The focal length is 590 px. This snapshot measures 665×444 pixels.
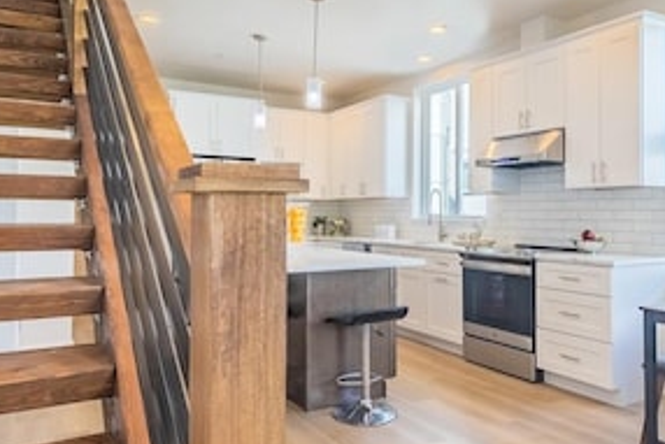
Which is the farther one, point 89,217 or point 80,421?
point 80,421

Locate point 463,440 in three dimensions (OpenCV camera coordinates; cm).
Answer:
(70, 114, 306)

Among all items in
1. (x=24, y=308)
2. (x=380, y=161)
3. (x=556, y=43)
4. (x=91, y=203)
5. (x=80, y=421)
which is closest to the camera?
(x=24, y=308)

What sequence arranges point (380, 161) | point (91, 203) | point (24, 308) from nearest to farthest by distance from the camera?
point (24, 308), point (91, 203), point (380, 161)

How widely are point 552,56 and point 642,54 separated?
0.74m

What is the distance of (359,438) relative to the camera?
10.3 ft

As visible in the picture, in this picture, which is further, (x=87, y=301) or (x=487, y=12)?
(x=487, y=12)

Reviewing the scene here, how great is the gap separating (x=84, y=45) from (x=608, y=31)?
131 inches

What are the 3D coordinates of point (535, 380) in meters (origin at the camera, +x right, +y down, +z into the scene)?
(1.44, 1.11, 4.07)

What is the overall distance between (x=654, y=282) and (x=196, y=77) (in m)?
5.35

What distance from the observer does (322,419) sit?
3.42m

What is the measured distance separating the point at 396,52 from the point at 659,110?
2.60 m

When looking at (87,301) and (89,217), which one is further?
(89,217)

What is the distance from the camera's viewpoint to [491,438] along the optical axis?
3.09 meters

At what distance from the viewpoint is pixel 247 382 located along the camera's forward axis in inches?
39.0

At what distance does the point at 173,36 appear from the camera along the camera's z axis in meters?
5.48

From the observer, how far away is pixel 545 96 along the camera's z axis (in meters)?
4.40

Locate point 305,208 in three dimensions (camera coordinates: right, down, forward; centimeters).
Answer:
(-31, -18, 758)

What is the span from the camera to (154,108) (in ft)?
4.50

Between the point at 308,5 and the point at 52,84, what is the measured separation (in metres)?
2.11

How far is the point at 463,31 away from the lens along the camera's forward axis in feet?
16.5

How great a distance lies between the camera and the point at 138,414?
1545mm

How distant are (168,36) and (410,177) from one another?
9.32 ft
